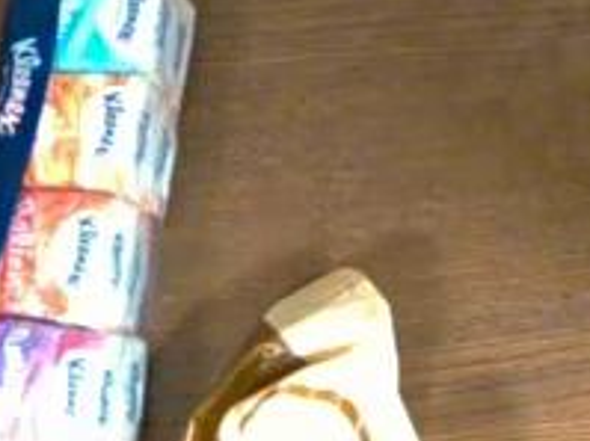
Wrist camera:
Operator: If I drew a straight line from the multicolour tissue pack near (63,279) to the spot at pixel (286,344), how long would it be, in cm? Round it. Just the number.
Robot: 9
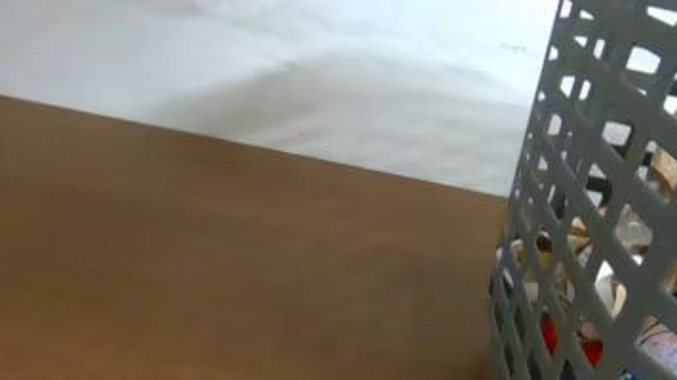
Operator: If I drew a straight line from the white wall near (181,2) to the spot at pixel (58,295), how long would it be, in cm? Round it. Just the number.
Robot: 32
